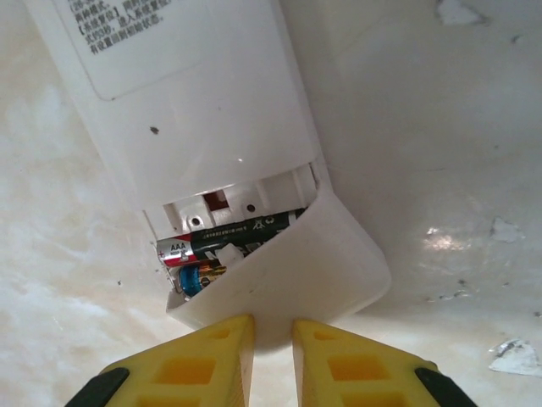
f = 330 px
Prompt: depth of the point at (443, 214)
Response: Looks like 3.4 inches.

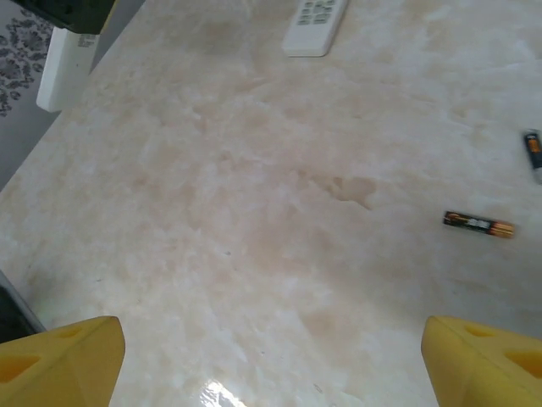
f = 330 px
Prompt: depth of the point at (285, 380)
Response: Looks like 9.8 inches.

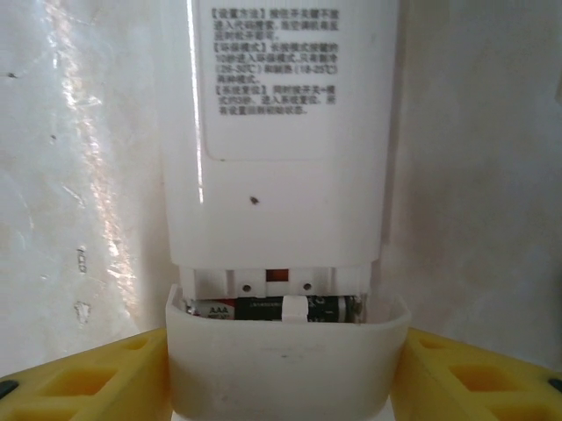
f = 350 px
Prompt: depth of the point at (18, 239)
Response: Looks like 3.7 inches.

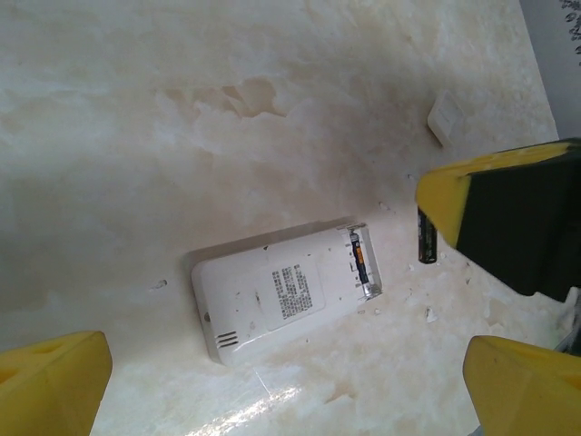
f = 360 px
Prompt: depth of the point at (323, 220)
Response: Looks like 9.5 inches.

